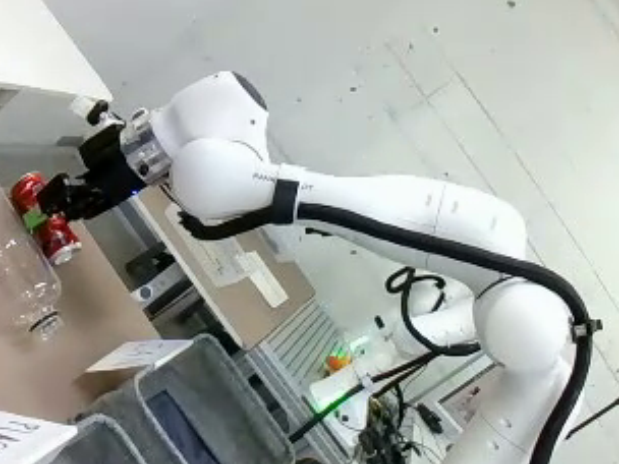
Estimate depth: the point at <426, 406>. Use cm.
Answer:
264.4 cm
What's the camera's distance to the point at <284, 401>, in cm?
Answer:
191.0 cm
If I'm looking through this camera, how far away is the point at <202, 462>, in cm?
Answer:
95.4 cm
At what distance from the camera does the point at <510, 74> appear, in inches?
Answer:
124.9 in
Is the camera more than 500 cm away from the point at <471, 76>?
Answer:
no
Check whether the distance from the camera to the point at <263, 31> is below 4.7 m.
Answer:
yes
